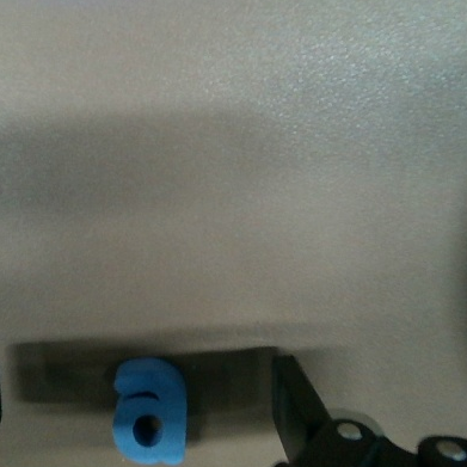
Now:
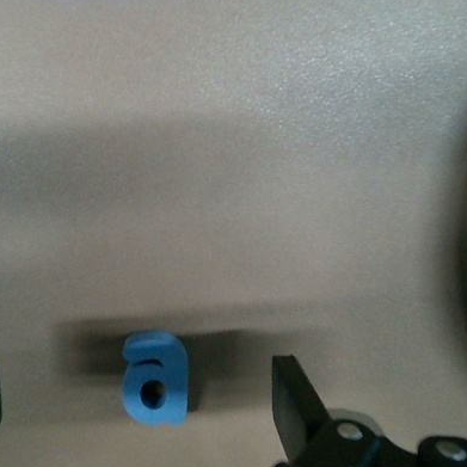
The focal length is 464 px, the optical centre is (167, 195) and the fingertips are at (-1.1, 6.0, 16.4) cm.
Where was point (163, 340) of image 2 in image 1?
[158, 370]
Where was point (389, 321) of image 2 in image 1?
[411, 349]
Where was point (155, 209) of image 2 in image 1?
[152, 224]
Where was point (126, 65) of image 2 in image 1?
[121, 60]
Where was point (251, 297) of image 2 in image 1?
[257, 320]
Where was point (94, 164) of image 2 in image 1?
[84, 172]
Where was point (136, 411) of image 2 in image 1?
[129, 449]
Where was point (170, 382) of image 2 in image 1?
[166, 417]
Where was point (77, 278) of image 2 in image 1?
[64, 299]
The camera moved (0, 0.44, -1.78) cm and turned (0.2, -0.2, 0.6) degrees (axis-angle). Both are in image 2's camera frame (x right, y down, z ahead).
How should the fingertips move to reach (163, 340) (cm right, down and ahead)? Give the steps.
In image 1: (158, 370)
Lens distortion: small
Corrected for the turn = (158, 370) rotated by (-0.2, 0.2, -0.6) degrees = (161, 372)
Disparity in y = 372 - 340 = 32 px
Pixels from centre = 372 - 195 = 177 px
Depth = (focal length × move down - pixels from centre × move ahead) / disparity = (464 × 0.44 - 177 × (-1.78)) / 32 = (204.16 - (-315.06)) / 32 = 519.22 / 32 = 16.2 cm
Right of the camera = (x - centre x) × depth / focal length = (163 - 167) × 16.2 / 464 = -0.1 cm
Down from the camera = (y - centre y) × depth / focal length = (340 - 195) × 16.2 / 464 = 5.1 cm
Offset = (right, down, depth) - fingertips = (-0.1, 5.1, 16.2) - (-1.1, 6.0, 16.4) = (1.0, -0.9, -0.2) cm
Between the fingers? yes
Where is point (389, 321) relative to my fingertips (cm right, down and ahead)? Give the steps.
In image 1: (411, 349)
Lens distortion: small
Corrected for the turn = (411, 349) rotated by (-0.2, 0.2, -0.6) degrees = (415, 349)
Disparity in y = 349 - 321 = 28 px
Pixels from centre = 349 - 195 = 154 px
Depth = (focal length × move down - pixels from centre × move ahead) / disparity = (464 × 0.44 - 154 × (-1.78)) / 28 = (204.16 - (-274.12)) / 28 = 478.28 / 28 = 17.1 cm
Right of the camera = (x - centre x) × depth / focal length = (389 - 167) × 17.1 / 464 = 8.2 cm
Down from the camera = (y - centre y) × depth / focal length = (321 - 195) × 17.1 / 464 = 4.6 cm
Offset = (right, down, depth) - fingertips = (8.2, 4.6, 17.1) - (-1.1, 6.0, 16.4) = (9.3, -1.4, 0.7) cm
Between the fingers? no
